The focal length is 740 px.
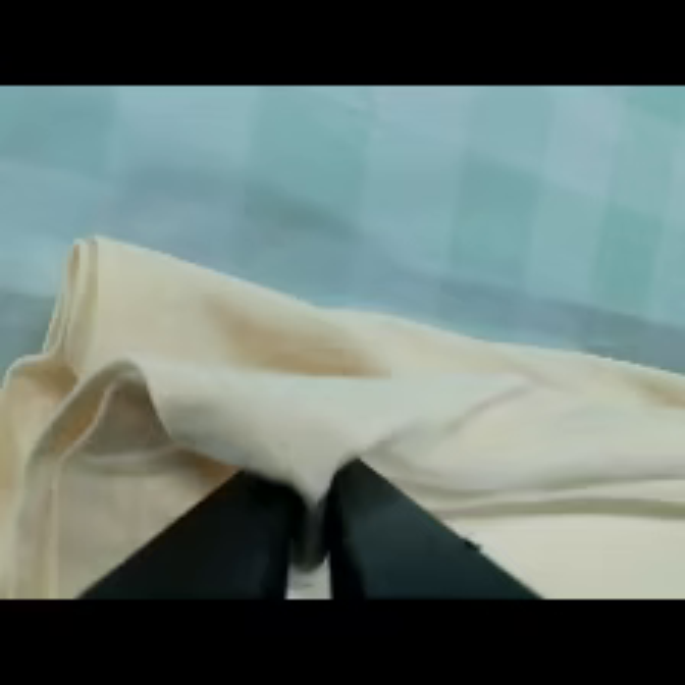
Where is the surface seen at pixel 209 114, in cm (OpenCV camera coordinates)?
(-2.9, -6.4, 19.4)

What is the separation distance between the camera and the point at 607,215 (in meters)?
0.281

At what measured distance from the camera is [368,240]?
22.5 centimetres

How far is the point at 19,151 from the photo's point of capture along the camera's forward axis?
17.2cm

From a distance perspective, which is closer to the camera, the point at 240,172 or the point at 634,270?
the point at 240,172

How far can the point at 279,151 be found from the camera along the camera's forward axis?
206mm

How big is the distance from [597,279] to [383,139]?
0.364 feet

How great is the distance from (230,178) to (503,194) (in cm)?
10.2

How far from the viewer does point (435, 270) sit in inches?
9.39

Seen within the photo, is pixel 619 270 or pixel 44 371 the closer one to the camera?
pixel 44 371

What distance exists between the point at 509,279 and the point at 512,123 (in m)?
0.053

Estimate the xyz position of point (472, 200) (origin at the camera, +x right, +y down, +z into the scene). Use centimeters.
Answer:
(5.1, -5.1, 24.5)

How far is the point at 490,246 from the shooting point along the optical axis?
0.824 ft

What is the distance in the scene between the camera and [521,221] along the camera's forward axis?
0.845 feet

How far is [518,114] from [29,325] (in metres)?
0.174

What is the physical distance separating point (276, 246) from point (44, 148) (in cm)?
6.6

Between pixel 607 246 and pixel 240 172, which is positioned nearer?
pixel 240 172

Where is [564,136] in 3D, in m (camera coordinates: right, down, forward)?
(0.088, -0.079, 0.264)

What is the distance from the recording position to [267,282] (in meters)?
0.209

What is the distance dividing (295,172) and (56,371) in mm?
86

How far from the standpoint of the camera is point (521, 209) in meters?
0.257
